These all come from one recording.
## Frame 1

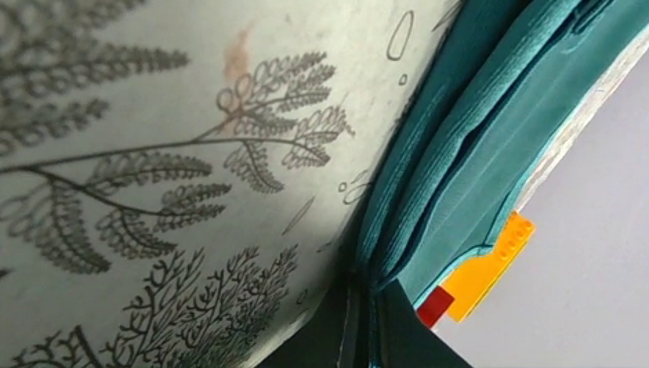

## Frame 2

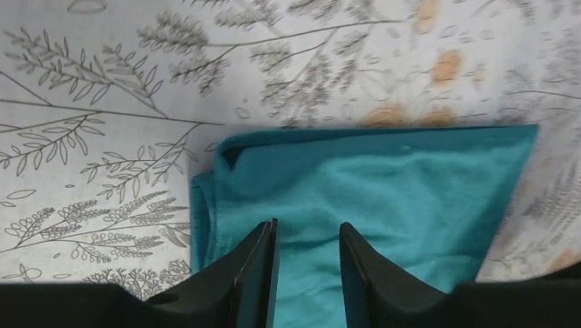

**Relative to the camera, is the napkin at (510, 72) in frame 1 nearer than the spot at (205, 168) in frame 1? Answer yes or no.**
No.

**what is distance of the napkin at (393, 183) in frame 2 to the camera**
228 mm.

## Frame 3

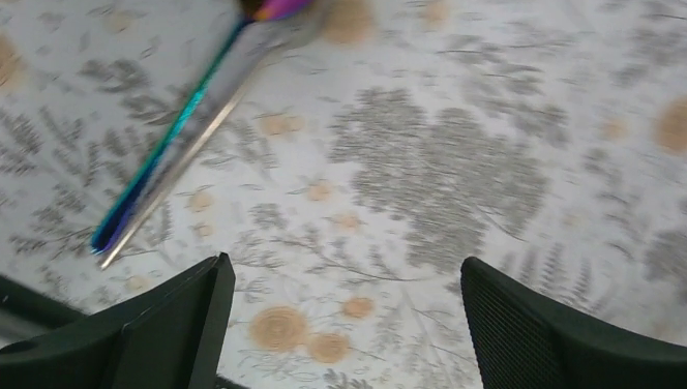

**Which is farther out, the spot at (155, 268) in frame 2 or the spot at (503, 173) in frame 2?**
The spot at (503, 173) in frame 2.

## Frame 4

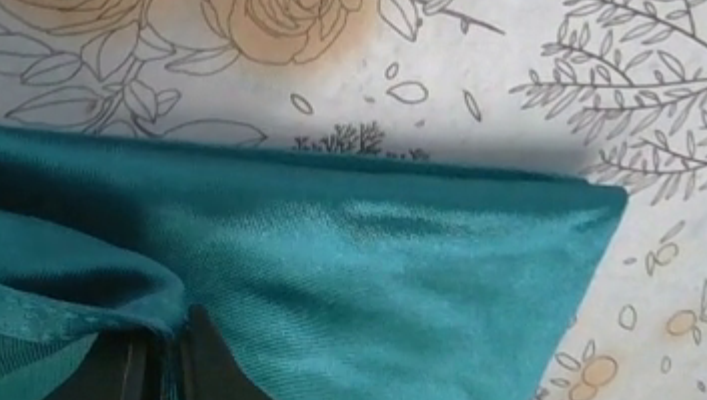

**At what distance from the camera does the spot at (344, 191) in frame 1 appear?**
105 mm.

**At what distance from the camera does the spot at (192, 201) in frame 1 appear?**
65 mm.

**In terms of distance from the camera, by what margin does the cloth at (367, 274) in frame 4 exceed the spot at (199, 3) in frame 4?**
29 mm.

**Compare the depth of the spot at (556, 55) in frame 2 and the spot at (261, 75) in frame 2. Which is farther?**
The spot at (556, 55) in frame 2.

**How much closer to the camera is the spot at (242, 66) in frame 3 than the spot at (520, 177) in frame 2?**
43 mm.

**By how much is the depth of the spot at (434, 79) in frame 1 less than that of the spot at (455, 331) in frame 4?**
97 mm.

